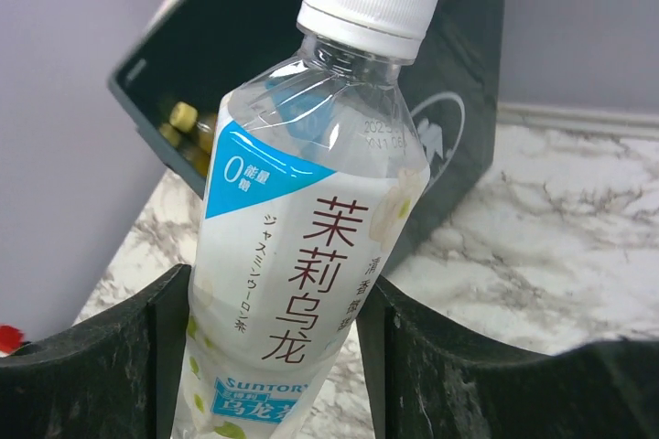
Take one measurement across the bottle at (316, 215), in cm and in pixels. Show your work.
Actual size ~ 5.0 cm
Edge pixels: (204, 197), (400, 230)
Size in the image = sqrt((400 - 204)**2 + (230 - 197)**2) = 199 px
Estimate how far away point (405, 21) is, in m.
0.09
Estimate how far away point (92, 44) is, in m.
0.73
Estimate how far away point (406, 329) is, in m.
0.08
